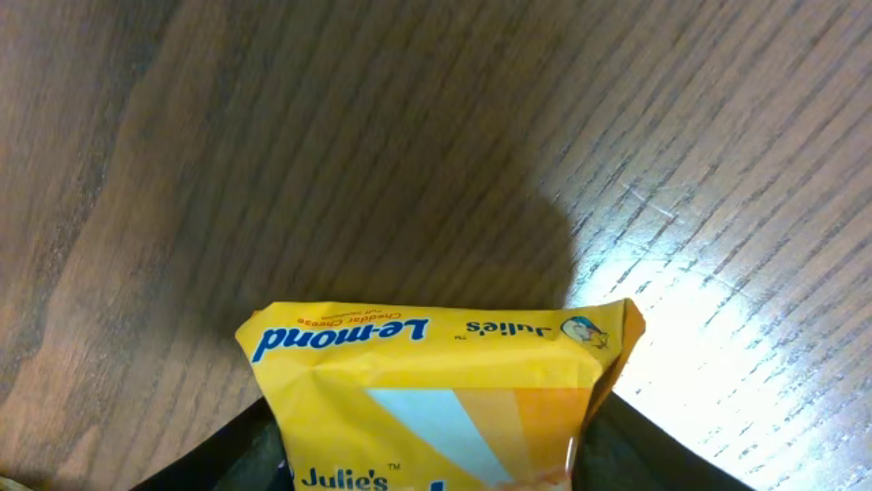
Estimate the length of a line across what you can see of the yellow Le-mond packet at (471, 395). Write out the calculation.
Physical size ≈ 5.7 cm
Endpoints: (266, 397), (606, 395)
Size in the image = sqrt((606 - 266)^2 + (397 - 395)^2) = 340 px
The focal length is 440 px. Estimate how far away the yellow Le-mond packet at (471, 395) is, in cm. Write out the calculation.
Depth = focal length * physical size / size in the image = 440 * 5.7 / 340 = 7.4 cm
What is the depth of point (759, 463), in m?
0.10
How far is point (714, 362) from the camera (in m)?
0.09
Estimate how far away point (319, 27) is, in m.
0.07
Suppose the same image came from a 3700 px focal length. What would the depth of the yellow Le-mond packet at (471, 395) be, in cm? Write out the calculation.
Depth = focal length * physical size / size in the image = 3700 * 5.7 / 340 = 62.0 cm
